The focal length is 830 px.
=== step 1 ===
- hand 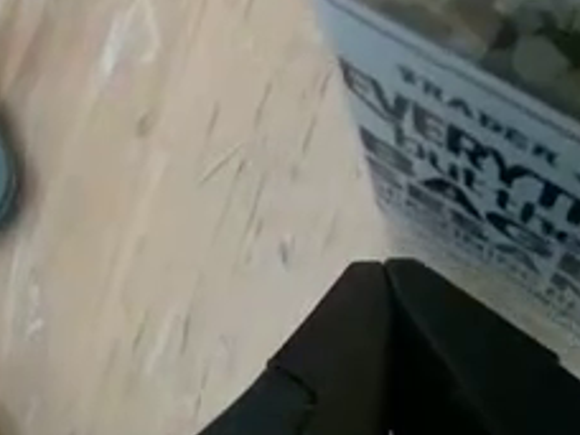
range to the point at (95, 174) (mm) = 142
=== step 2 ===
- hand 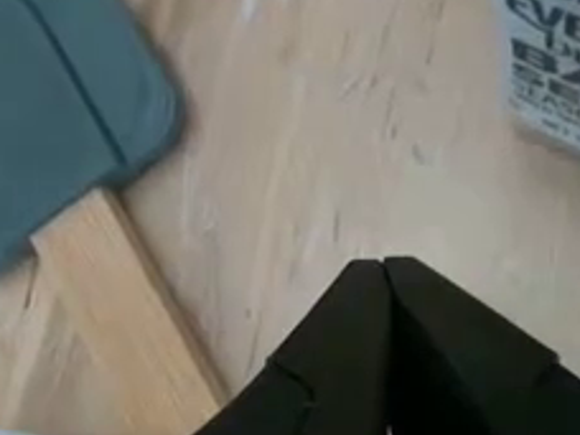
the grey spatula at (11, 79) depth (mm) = 174
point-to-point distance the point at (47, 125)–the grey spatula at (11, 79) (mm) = 14
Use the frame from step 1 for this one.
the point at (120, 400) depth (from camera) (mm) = 133
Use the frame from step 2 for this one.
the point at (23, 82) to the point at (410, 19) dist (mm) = 81
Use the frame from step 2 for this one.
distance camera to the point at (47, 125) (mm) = 169
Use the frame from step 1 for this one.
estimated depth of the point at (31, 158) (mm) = 145
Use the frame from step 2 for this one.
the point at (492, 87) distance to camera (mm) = 152
